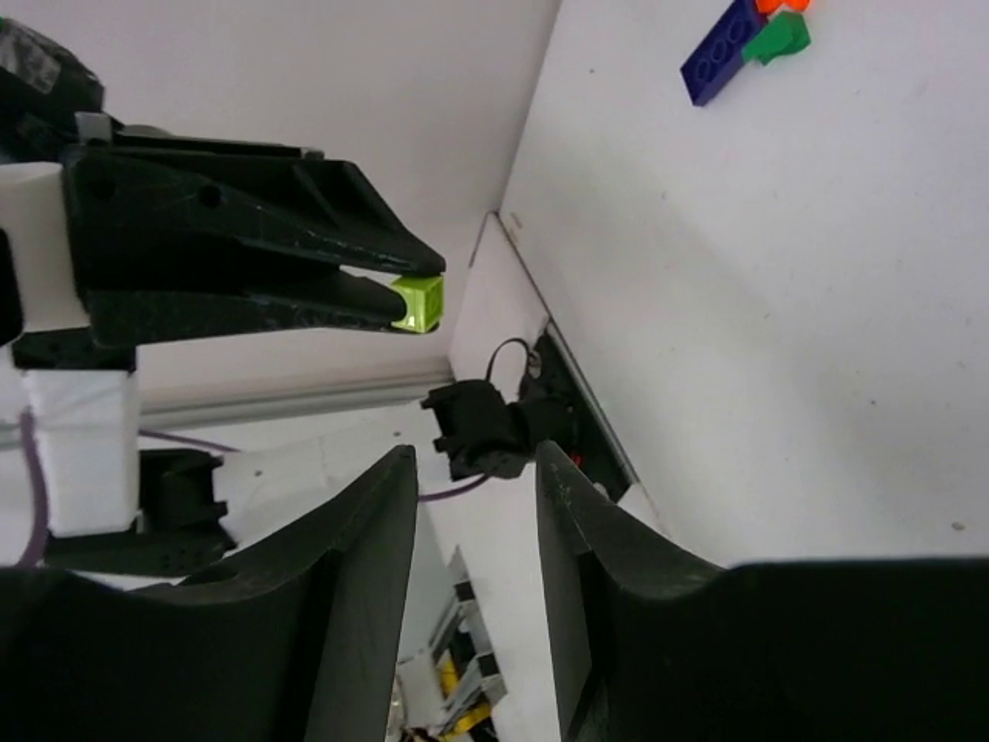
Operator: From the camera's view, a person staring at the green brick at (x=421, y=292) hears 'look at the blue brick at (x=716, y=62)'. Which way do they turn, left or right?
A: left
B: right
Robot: B
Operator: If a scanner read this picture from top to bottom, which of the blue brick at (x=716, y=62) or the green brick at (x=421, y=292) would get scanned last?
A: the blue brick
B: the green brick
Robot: B
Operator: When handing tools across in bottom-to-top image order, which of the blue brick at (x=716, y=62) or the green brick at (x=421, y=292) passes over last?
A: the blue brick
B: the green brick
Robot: A
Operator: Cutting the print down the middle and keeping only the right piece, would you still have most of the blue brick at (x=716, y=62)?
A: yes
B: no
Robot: A
